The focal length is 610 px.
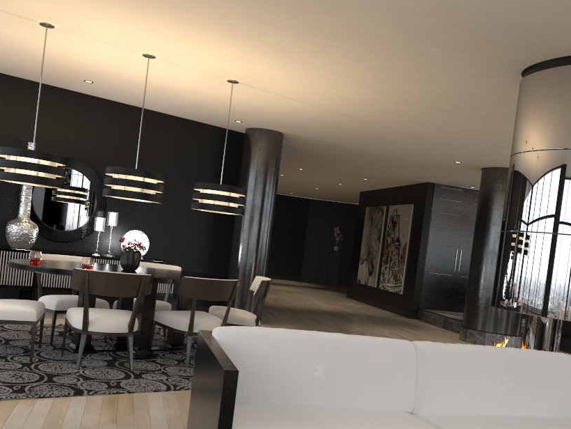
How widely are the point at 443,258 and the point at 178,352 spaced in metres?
7.63

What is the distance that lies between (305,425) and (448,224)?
1050cm

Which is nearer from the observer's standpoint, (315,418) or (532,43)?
(315,418)

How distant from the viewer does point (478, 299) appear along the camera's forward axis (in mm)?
9366

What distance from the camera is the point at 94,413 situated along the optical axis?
3753 millimetres

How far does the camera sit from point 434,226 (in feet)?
40.0

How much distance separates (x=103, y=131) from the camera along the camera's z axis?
7971 mm

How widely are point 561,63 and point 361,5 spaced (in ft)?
5.14

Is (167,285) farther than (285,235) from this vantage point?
No

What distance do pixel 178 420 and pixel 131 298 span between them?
230cm

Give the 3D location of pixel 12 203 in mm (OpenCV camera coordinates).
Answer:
(-3228, -122, 7344)

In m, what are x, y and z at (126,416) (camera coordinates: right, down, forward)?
(-0.99, 1.26, 3.77)

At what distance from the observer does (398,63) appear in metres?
5.04

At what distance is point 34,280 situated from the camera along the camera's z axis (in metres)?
6.94

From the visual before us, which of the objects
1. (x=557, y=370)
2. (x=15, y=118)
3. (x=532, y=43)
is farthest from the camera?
(x=15, y=118)

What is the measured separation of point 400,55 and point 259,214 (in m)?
4.17

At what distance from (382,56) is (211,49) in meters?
1.45

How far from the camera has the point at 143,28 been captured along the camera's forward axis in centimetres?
501

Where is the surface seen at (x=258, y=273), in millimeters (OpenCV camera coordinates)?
(-381, 828, 8608)

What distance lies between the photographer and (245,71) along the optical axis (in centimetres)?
586

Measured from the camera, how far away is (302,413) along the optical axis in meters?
2.48

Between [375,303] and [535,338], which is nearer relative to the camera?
[535,338]

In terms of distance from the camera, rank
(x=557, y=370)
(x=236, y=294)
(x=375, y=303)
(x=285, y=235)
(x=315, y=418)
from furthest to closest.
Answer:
1. (x=285, y=235)
2. (x=375, y=303)
3. (x=236, y=294)
4. (x=557, y=370)
5. (x=315, y=418)
